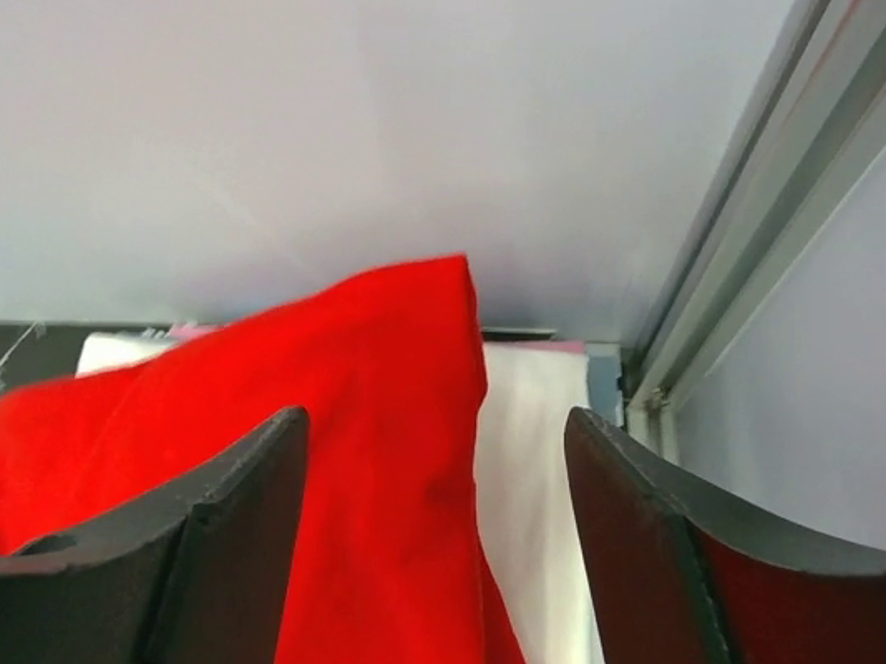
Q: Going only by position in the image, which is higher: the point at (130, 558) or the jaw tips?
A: the jaw tips
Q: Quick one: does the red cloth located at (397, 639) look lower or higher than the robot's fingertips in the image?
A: lower
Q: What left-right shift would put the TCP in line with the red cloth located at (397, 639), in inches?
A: left by 0.5 inches
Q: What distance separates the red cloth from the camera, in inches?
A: 8.4 inches
